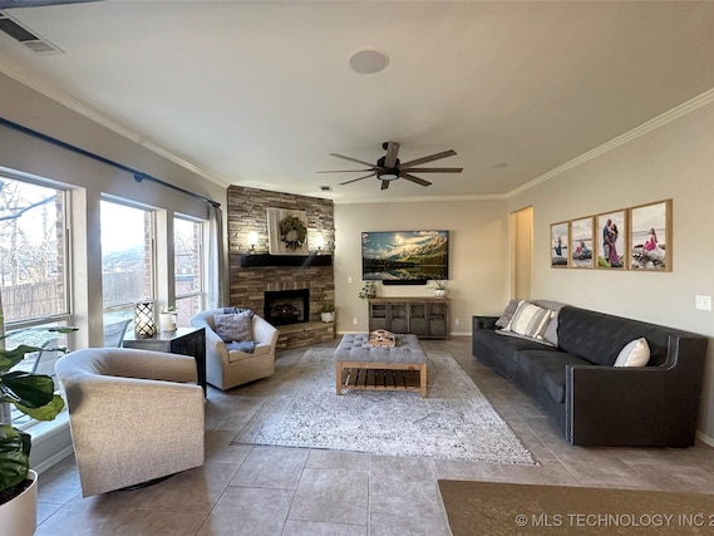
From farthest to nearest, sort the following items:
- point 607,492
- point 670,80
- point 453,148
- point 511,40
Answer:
point 453,148 → point 670,80 → point 511,40 → point 607,492

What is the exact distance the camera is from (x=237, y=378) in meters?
3.71

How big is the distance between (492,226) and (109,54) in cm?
615

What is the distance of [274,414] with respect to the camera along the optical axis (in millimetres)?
3106

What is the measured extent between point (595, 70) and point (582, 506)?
259 cm

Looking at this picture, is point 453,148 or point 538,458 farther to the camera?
point 453,148

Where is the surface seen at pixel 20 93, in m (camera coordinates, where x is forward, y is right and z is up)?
(2.14, -2.30, 1.19)

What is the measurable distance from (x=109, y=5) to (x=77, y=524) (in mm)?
2736

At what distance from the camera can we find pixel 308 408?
3242 mm

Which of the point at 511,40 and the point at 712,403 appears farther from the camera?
the point at 712,403

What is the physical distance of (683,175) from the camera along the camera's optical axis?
2855 mm

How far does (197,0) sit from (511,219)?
6068 mm

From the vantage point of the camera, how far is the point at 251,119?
2873mm

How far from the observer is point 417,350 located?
377 centimetres

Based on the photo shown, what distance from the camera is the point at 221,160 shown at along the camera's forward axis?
4026 mm

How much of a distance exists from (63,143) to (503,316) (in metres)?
5.36

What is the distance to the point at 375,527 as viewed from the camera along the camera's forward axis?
1.79m

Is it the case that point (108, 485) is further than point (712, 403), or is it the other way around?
point (712, 403)

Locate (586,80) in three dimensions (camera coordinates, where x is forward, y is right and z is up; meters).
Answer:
(2.35, 1.59, 1.30)

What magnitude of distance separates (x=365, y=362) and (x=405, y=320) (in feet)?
9.29

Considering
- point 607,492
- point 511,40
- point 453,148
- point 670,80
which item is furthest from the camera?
point 453,148

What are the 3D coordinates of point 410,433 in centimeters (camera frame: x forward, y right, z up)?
(281, 45, -140)

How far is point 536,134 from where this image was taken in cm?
336
